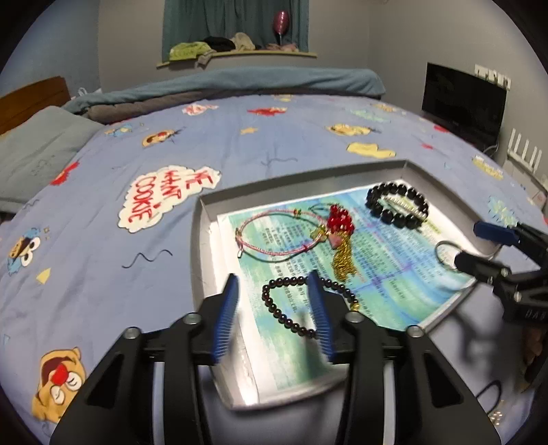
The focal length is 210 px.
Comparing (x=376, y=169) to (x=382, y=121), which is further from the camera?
(x=382, y=121)

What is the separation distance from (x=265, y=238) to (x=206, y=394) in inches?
5.74

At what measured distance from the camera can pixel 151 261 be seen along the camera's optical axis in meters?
0.179

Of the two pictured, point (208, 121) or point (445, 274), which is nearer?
point (445, 274)

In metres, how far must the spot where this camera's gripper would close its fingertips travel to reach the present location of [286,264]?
0.048

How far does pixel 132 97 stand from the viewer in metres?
0.711

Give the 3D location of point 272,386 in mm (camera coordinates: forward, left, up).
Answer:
(101, 1, -98)

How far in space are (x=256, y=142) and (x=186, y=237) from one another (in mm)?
260

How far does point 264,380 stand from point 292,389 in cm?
1.8

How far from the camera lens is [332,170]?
237 mm

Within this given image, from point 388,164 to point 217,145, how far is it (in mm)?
312

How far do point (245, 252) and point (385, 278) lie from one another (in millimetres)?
128

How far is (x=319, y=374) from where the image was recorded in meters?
0.106

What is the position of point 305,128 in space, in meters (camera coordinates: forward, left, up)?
(0.461, -0.075, 0.233)

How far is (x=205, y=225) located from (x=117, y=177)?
0.268 meters

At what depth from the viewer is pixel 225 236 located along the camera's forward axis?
0.204 metres

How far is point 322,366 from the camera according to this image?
111mm

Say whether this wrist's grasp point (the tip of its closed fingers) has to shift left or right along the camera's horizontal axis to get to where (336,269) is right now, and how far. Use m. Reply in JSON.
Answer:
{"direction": "right", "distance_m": 0.054}

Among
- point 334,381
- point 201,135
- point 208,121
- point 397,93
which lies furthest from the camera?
point 397,93

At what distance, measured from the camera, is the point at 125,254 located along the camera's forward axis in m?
0.182

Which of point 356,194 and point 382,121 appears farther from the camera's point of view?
point 382,121

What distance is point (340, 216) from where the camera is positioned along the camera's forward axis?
0.210 meters

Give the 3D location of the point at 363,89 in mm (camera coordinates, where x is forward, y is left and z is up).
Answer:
(929, -505, 769)

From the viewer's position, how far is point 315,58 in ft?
5.577

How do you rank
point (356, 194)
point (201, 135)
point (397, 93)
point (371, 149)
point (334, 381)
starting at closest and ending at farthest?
1. point (334, 381)
2. point (356, 194)
3. point (371, 149)
4. point (201, 135)
5. point (397, 93)

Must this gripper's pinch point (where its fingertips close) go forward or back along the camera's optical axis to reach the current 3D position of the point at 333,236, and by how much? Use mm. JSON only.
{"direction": "forward", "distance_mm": 65}

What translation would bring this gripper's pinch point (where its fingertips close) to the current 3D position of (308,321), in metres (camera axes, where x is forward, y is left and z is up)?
(0.007, -0.025, -0.033)
